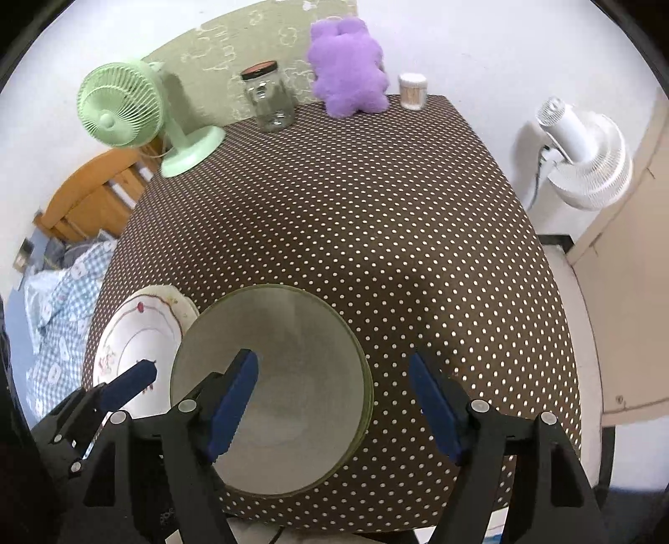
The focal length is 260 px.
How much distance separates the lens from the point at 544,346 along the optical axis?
0.191 m

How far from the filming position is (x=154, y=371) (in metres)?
0.154

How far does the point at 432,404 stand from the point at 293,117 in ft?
1.684

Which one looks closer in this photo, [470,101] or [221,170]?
[221,170]

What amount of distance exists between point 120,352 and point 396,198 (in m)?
0.400

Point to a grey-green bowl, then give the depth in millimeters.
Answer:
(284, 347), 140 millimeters

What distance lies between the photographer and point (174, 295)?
0.240 metres

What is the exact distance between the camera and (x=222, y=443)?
2.61 inches

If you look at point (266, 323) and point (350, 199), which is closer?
point (266, 323)

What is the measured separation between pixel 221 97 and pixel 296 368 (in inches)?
24.37

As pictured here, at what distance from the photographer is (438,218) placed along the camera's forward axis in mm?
278

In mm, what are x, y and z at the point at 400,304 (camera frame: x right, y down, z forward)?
(65, 17, 240)

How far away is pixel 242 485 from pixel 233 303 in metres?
0.111

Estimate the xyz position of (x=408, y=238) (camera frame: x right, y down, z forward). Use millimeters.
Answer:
(84, -53, 272)

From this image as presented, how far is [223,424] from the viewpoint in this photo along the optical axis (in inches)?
2.80

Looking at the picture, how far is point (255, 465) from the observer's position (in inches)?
4.25

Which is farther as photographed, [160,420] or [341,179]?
[341,179]

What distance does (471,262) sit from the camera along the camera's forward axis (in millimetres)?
246
